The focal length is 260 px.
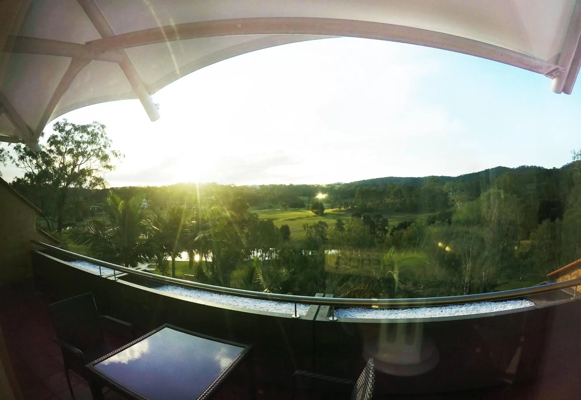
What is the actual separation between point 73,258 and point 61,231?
5.22m

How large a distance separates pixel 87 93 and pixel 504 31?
24.8 feet

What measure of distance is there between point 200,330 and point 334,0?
394 centimetres

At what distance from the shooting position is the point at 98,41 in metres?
4.02

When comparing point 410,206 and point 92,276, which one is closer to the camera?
point 92,276

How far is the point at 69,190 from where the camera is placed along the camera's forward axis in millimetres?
9508

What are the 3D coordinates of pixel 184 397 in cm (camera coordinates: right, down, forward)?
(-52, 96, 126)

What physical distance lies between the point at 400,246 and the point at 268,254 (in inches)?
270

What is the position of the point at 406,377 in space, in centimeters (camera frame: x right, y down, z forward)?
(85, 130, 190)

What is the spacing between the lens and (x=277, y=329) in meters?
2.01

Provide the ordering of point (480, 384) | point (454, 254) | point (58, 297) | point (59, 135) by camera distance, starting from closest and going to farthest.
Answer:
1. point (480, 384)
2. point (58, 297)
3. point (59, 135)
4. point (454, 254)

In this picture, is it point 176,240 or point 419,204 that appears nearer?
point 176,240

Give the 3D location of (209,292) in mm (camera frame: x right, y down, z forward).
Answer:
(-1022, 1177, 3285)

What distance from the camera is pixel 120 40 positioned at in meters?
3.84

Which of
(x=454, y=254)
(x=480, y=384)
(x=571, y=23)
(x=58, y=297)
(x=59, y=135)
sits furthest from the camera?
(x=454, y=254)

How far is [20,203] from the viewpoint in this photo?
4426 mm

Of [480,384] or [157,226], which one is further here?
[157,226]

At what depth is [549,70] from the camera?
3129 millimetres

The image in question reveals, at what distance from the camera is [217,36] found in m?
3.90

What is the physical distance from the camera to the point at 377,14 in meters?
3.30

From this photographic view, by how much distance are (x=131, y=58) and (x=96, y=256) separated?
8.13 metres

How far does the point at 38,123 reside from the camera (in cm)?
611

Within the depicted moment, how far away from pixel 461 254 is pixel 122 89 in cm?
1543
